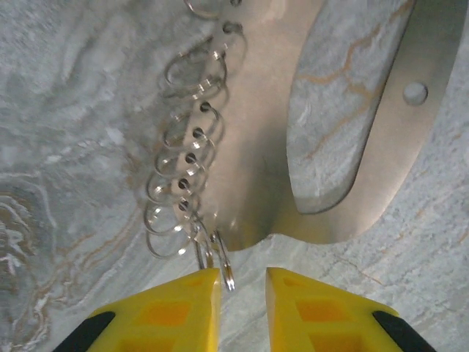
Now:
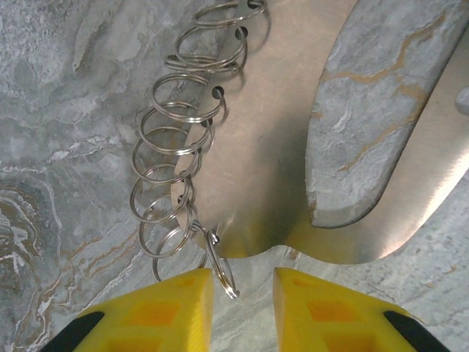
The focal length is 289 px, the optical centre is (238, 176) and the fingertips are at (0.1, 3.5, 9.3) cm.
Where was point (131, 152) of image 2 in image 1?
[120, 152]
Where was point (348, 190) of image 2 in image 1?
[312, 175]
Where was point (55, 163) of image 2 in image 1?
[48, 167]
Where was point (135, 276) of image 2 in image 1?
[128, 266]
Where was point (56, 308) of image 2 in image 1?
[52, 304]
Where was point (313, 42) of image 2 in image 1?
[282, 57]
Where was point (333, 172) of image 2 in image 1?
[299, 160]
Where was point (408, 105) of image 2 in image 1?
[356, 100]
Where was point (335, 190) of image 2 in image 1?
[301, 175]
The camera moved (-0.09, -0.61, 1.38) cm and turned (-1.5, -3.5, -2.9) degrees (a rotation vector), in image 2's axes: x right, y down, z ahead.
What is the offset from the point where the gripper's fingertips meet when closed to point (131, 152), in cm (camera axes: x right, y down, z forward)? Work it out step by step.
Match in image 1: (120, 152)
Lens distortion: small
Corrected for the turn = (120, 152) rotated by (1.5, 3.5, 2.9) degrees = (141, 140)
Parallax in y = 140 - 152 = -12 px
Pixels from centre = 140 - 176 = -36 px
Depth = (focal length * move down - pixels from centre * move ahead) / parallax = (289 * (-0.61) - (-36) * 1.38) / (-12) = (-176.29 - (-49.68)) / (-12) = -126.61 / (-12) = 10.6 cm
Right of the camera = (x - centre x) * depth / focal length = (131 - 238) * 10.6 / 289 = -3.9 cm
Down from the camera = (y - centre y) * depth / focal length = (152 - 176) * 10.6 / 289 = -0.9 cm
From the fingertips = (right, down, depth) - fingertips = (-3.9, -0.9, 10.6) - (0.1, 3.5, 9.3) = (-4.0, -4.4, 1.3) cm
Between the fingers? no
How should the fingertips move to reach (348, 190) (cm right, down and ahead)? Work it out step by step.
Match in image 1: (312, 175)
Lens distortion: small
Corrected for the turn = (312, 175) rotated by (1.5, 3.5, 2.9) degrees = (331, 172)
Parallax in y = 172 - 190 = -18 px
Pixels from centre = 172 - 176 = -4 px
Depth = (focal length * move down - pixels from centre * move ahead) / parallax = (289 * (-0.61) - (-4) * 1.38) / (-18) = (-176.29 - (-5.52)) / (-18) = -170.77 / (-18) = 9.5 cm
Right of the camera = (x - centre x) * depth / focal length = (348 - 238) * 9.5 / 289 = 3.6 cm
Down from the camera = (y - centre y) * depth / focal length = (190 - 176) * 9.5 / 289 = 0.5 cm
From the fingertips = (right, down, depth) - fingertips = (3.6, 0.5, 9.5) - (0.1, 3.5, 9.3) = (3.5, -3.0, 0.2) cm
Between the fingers? no
